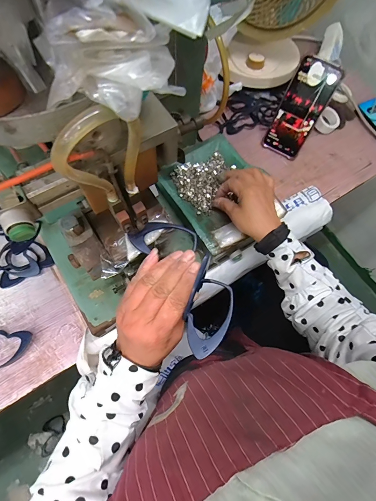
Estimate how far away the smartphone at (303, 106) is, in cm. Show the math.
Edges: (326, 61), (277, 153)
Actual size across the line of sight ≈ 19.9 cm
Size in the image = √((326 − 277)² + (153 − 61)²) = 104 px
Focal length ≈ 280 px
Depth = focal length × actual size ÷ size in the image = 280 × 19.9 ÷ 104 = 53.6 cm
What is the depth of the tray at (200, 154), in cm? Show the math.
Edges: (185, 159), (250, 242)
Actual size across the line of sight ≈ 17.7 cm
Size in the image = √((250 − 185)² + (242 − 159)²) = 105 px
Depth = focal length × actual size ÷ size in the image = 280 × 17.7 ÷ 105 = 47.2 cm
